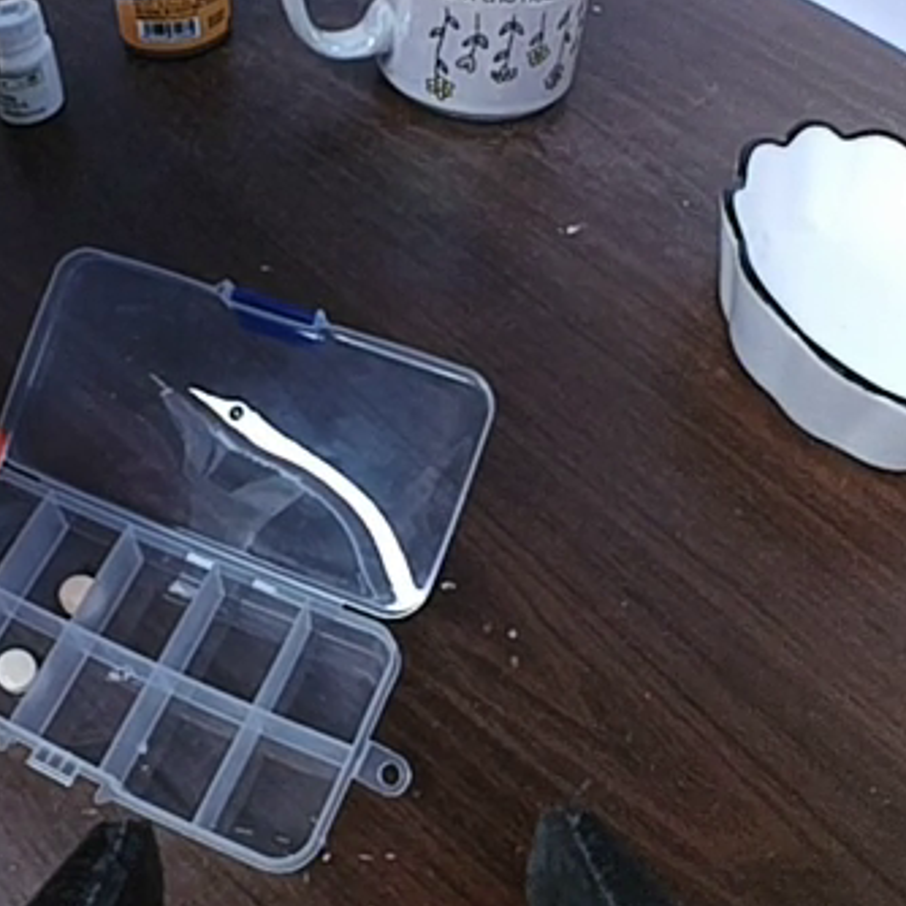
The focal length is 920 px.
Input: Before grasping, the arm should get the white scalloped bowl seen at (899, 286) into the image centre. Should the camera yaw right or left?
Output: right
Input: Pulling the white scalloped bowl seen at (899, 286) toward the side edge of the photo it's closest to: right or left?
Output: right
